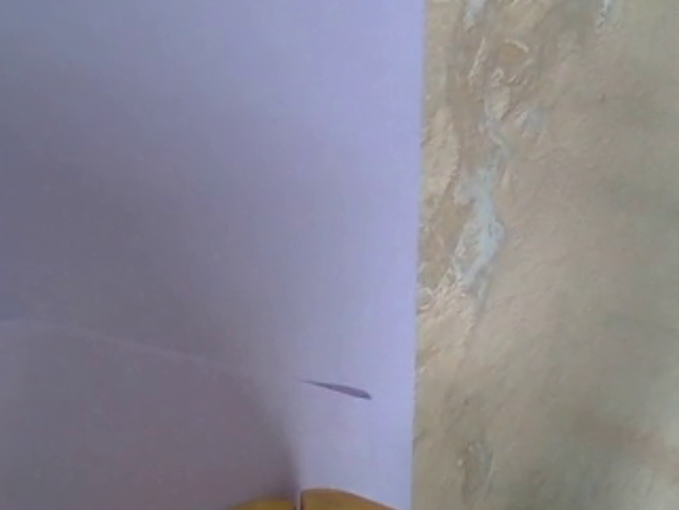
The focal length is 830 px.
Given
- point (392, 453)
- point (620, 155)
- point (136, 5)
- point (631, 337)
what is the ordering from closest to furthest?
point (136, 5)
point (392, 453)
point (620, 155)
point (631, 337)

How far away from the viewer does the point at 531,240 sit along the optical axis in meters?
0.129

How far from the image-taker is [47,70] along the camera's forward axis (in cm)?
5.7

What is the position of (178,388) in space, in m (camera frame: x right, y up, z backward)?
(-0.015, -0.013, -0.078)

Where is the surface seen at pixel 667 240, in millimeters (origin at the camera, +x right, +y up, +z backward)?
(72, 3, -185)

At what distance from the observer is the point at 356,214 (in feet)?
0.301

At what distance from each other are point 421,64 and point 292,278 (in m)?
0.028

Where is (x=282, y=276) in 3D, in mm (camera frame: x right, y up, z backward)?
(-6, -2, -85)

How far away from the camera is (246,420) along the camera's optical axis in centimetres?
8.7

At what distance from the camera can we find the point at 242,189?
0.253ft

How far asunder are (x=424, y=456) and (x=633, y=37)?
0.076m

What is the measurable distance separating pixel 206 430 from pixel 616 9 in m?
0.091

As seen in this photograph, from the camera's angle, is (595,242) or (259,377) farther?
(595,242)

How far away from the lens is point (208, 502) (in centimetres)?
8.5

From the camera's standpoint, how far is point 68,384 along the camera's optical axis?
68 millimetres

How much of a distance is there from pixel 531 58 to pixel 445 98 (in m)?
0.021

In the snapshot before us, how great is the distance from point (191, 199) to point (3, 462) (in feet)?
0.087

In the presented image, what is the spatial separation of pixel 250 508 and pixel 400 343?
0.102 ft

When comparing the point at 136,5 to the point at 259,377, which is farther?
the point at 259,377

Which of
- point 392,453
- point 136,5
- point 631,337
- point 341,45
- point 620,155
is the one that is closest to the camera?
point 136,5

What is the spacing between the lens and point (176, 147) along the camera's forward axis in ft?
0.226

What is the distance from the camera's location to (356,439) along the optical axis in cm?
10.5

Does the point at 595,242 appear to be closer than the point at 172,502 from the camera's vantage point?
No
